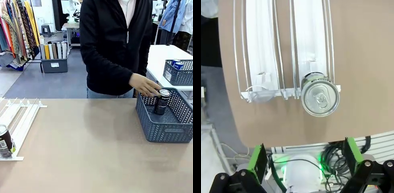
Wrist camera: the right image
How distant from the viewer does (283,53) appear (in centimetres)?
32.7

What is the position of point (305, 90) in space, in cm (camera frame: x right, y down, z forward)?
(1.1, -0.8, 20.2)

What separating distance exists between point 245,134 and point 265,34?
276 mm

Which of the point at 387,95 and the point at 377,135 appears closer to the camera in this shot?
the point at 387,95

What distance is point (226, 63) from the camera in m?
0.339

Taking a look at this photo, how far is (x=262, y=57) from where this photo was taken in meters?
0.328

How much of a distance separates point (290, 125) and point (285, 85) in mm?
107

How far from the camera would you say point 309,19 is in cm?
30.1

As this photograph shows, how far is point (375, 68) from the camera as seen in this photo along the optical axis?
331 millimetres

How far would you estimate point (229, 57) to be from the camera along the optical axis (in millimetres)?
335

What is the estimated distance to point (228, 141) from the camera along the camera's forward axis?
4.718 ft

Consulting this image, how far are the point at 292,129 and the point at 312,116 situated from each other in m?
0.064

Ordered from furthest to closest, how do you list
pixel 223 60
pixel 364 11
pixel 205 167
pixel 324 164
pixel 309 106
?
pixel 205 167, pixel 324 164, pixel 223 60, pixel 364 11, pixel 309 106

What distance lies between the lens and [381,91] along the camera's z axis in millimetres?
346

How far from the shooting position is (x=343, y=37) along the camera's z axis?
314mm

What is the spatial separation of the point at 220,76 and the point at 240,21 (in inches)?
44.27

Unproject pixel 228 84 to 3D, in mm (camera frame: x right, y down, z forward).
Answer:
(-180, -30, 353)

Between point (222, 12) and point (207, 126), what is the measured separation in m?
1.444

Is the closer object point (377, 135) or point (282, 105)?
point (282, 105)

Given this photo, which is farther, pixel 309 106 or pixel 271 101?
pixel 271 101

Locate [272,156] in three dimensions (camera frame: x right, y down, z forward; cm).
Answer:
(-10.3, 24.6, 55.9)

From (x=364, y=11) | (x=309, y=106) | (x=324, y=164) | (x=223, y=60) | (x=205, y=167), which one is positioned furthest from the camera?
(x=205, y=167)

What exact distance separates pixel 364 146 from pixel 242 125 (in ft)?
1.580
